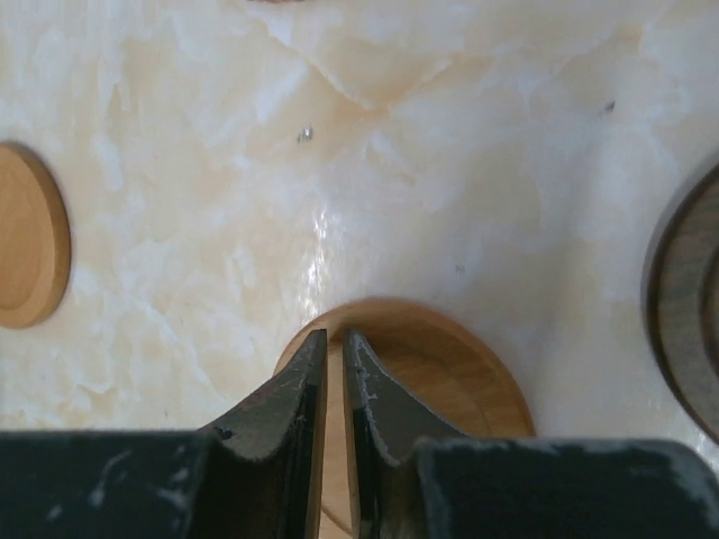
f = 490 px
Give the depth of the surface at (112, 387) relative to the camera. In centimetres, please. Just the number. 21.5
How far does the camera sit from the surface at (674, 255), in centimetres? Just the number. 11.3
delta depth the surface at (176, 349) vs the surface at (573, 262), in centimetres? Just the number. 6.7
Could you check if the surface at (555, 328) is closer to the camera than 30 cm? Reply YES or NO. YES.
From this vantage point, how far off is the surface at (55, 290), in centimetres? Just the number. 21.9
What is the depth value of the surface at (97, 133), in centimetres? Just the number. 20.0
